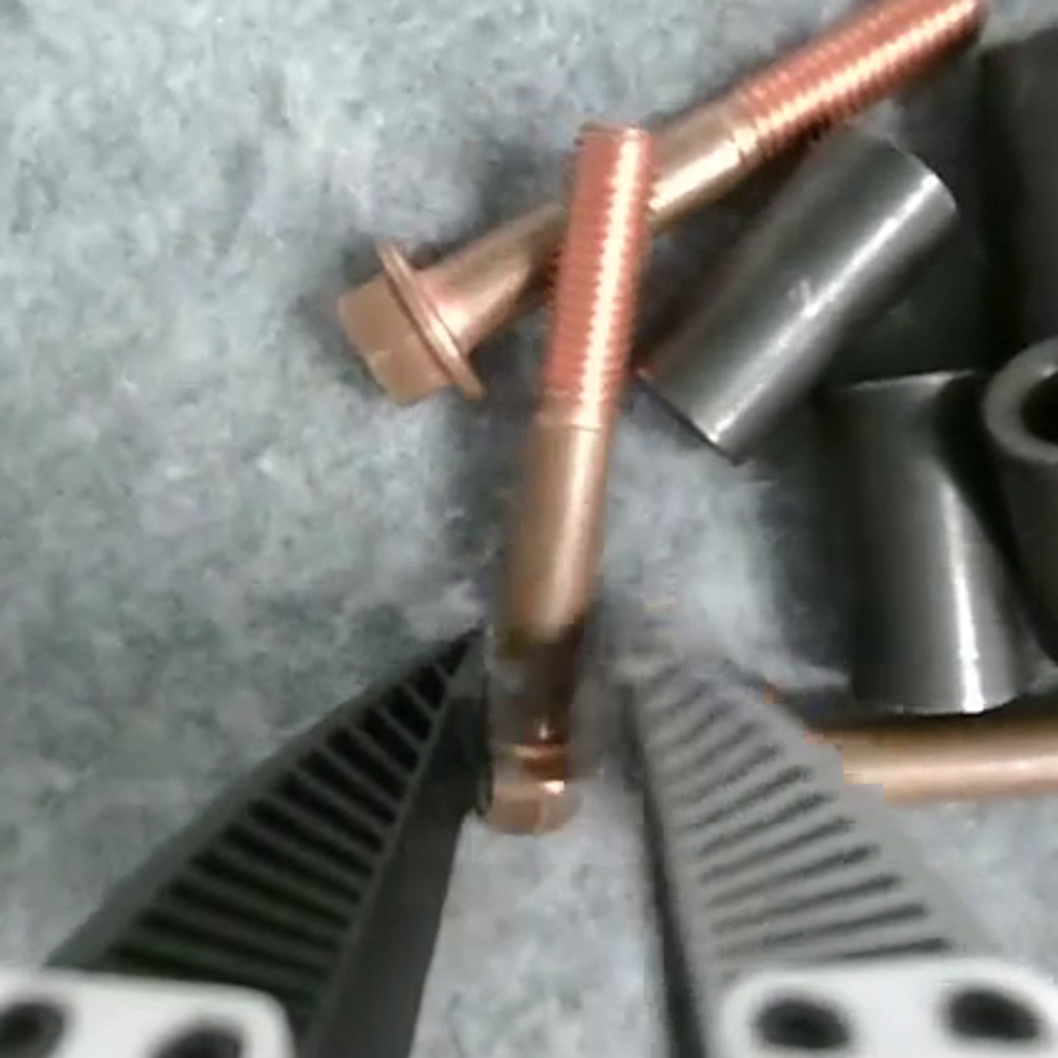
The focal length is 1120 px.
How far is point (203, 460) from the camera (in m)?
0.135
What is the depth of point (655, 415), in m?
0.129
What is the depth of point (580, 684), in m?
0.132
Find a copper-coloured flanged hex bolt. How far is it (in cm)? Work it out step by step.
Pixel: (555, 542)
Edges: (517, 829), (609, 128)
Size in the image = sqrt((609 - 517)^2 + (829 - 128)^2) = 707 px
Physical size: about 7.2 cm
Distance from the camera = focal length * physical size / size in the image = 1120 * 7.2 / 707 = 11.4 cm
